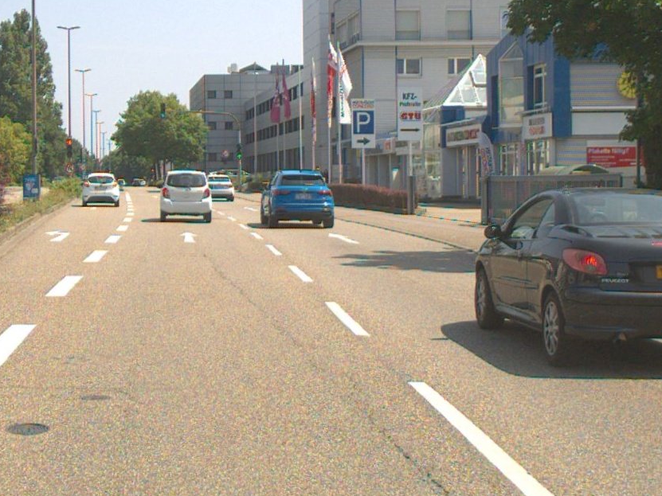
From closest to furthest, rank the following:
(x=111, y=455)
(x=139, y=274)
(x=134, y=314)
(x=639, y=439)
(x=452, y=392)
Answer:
(x=111, y=455) → (x=639, y=439) → (x=452, y=392) → (x=134, y=314) → (x=139, y=274)

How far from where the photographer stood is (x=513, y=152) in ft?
190

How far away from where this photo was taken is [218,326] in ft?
44.2

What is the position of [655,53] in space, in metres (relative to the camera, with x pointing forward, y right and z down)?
(22.64, 5.52, -3.19)

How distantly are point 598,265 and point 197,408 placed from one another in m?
3.20

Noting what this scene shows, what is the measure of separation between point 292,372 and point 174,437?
2813 millimetres

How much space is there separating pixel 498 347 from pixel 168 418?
4.62m

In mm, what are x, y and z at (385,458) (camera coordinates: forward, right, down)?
(7435, 301, 1128)

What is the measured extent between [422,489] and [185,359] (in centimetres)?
457

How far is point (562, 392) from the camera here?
9702 mm

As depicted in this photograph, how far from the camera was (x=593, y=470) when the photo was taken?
7399mm

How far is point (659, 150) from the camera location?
2608 centimetres

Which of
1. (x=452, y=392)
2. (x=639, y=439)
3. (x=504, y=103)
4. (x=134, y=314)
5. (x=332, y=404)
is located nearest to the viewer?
(x=639, y=439)

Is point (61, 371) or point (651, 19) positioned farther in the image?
point (651, 19)

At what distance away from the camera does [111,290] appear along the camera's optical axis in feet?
56.7

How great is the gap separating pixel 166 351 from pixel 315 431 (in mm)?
3763

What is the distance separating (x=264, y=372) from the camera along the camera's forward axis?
34.2 ft

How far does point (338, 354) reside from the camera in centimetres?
1148

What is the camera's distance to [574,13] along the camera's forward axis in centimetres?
2360

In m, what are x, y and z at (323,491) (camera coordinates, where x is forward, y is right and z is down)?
(6.75, -0.05, 1.19)

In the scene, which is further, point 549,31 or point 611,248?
point 549,31

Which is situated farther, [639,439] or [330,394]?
[330,394]

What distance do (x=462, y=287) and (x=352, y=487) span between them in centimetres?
1214
